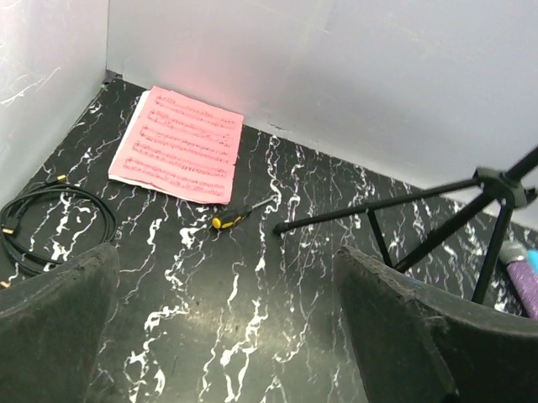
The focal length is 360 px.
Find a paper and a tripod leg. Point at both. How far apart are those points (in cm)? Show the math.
Paper: at (176, 153), depth ≈ 68.9 cm
Tripod leg: at (506, 210), depth ≈ 43.9 cm
Gap across the image ≈ 45.1 cm
Depth gap = 68.9 − 43.9 = 25.0 cm
Total distance = √(gap across the image² + depth gap²) = √(45.1² + 25.0²) = 51.6 cm
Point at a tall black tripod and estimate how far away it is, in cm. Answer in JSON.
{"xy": [498, 182], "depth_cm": 44.2}
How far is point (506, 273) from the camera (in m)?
0.75
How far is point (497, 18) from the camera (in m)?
0.63
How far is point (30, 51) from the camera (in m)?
0.48
